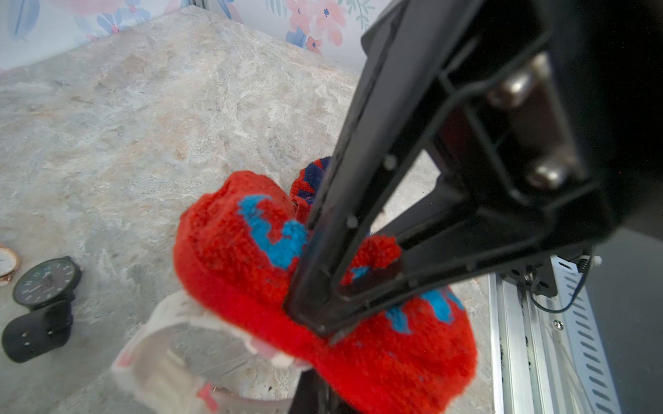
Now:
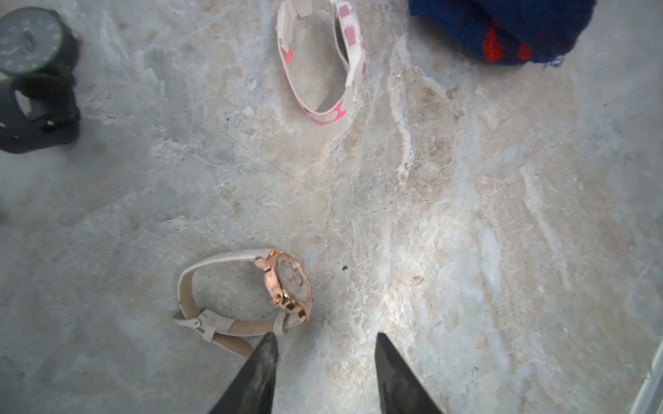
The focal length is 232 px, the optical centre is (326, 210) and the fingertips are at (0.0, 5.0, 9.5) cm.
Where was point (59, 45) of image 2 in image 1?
[70, 278]
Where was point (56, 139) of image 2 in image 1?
[54, 343]
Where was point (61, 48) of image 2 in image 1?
[72, 280]
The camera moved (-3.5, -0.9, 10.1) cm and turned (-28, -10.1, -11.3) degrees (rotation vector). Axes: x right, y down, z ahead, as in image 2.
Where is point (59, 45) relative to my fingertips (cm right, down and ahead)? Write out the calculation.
In image 1: (70, 278)
Lens distortion: small
With the camera's turn undone = (70, 278) rotated by (28, 10.1, 11.3) degrees = (144, 119)
Shift in x = 144 - 59 = 85 px
Pixels from centre = 144 - 326 = -182 px
Depth = (focal length * move right - pixels from centre * move ahead) / shift = (232 * (-3.5) - (-182) * 10.1) / 85 = (-812 - (-1838.2)) / 85 = 1026.2 / 85 = 12.1 cm
Right of the camera: about -14.0 cm
Down from the camera: about -8.2 cm
Offset = (right, down, depth) - fingertips = (-14.0, -8.2, 12.1) - (0.0, 5.0, 9.5) = (-14.0, -13.2, 2.6) cm
Between the fingers? no
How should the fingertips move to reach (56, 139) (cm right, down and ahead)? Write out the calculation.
In image 1: (54, 343)
Lens distortion: small
With the camera's turn undone = (54, 343) rotated by (28, 10.1, 11.3) degrees = (145, 170)
Shift in x = 145 - 56 = 89 px
Pixels from centre = 145 - 326 = -181 px
Depth = (focal length * move right - pixels from centre * move ahead) / shift = (232 * (-3.5) - (-181) * 10.1) / 89 = (-812 - (-1828.1)) / 89 = 1016.1 / 89 = 11.4 cm
Right of the camera: about -13.3 cm
Down from the camera: about -3.3 cm
Offset = (right, down, depth) - fingertips = (-13.3, -3.3, 11.4) - (0.0, 5.0, 9.5) = (-13.3, -8.3, 1.9) cm
Between the fingers? no
